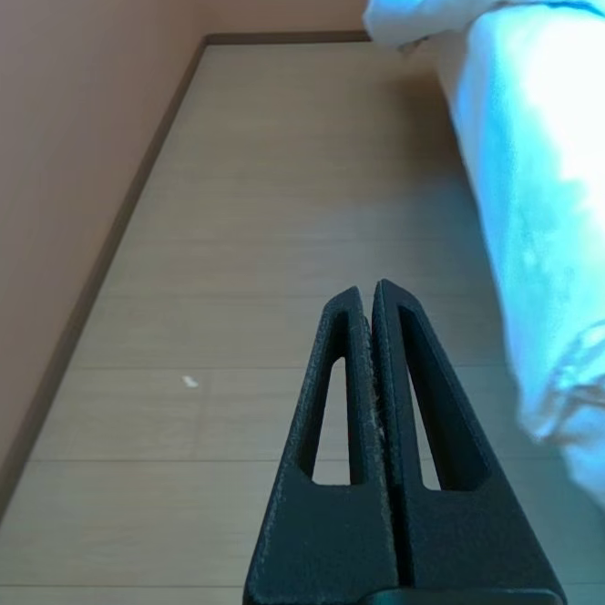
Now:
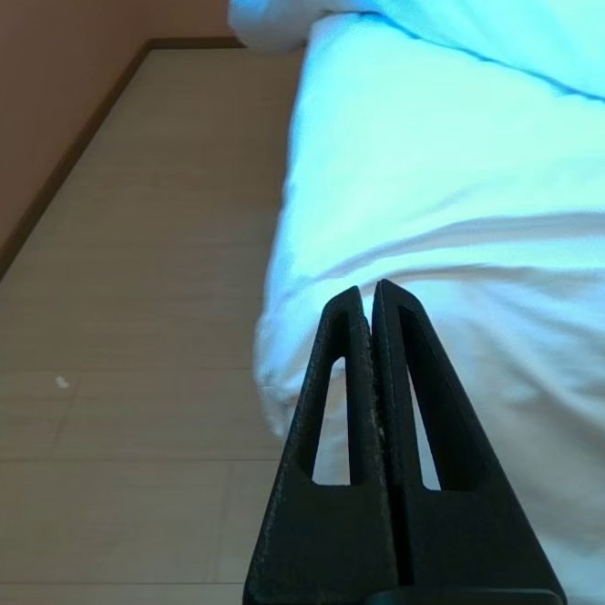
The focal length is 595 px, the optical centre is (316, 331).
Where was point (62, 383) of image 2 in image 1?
[190, 382]
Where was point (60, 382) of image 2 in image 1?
[188, 381]
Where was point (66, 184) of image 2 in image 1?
[152, 180]
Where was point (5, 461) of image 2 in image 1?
[148, 462]
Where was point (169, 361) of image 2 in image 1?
[296, 359]
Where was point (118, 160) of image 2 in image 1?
[200, 156]
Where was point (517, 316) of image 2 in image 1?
out of view
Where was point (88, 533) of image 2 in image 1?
[250, 536]
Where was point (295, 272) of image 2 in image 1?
out of view
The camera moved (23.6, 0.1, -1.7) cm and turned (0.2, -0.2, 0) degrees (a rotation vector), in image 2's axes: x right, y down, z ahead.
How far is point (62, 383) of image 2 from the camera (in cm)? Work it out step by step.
Same point in image 1: (190, 382)
Lens distortion: small
Corrected for the turn = (190, 382) rotated by (-0.2, 0.2, 0) degrees = (192, 384)
Shift in x = 192 - 62 = 130 px
Pixels from centre = 192 - 316 = -124 px
Depth = (focal length * move right - pixels from centre * move ahead) / shift = (595 * 23.6 - (-124) * (-1.7)) / 130 = (14042 - 210.8) / 130 = 13831.2 / 130 = 106.4 cm
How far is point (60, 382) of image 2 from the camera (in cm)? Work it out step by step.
Same point in image 1: (188, 381)
Lens distortion: small
Corrected for the turn = (188, 381) rotated by (-0.2, 0.2, 0) degrees = (190, 383)
Shift in x = 190 - 60 = 130 px
Pixels from centre = 190 - 316 = -126 px
Depth = (focal length * move right - pixels from centre * move ahead) / shift = (595 * 23.6 - (-126) * (-1.7)) / 130 = (14042 - 214.2) / 130 = 13827.8 / 130 = 106.4 cm
